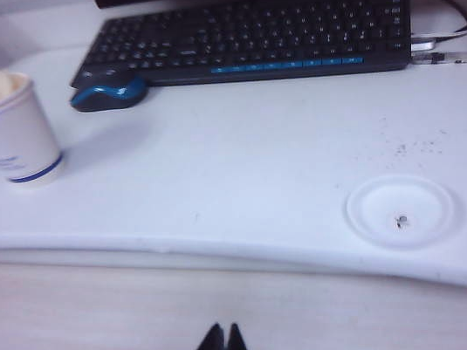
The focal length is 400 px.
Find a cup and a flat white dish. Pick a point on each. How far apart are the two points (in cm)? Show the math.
Cup: pixel (15, 129), depth ≈ 34.1 cm
Flat white dish: pixel (400, 210), depth ≈ 27.6 cm
Offset across the image ≈ 31.4 cm
Depth offset = 34.1 - 27.6 = 6.5 cm
Total distance = sqrt(offset across the image^2 + depth offset^2) = sqrt(31.4^2 + 6.5^2) = 32.1 cm
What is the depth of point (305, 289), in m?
0.309
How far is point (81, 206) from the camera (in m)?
0.350
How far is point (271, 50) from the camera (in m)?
0.483
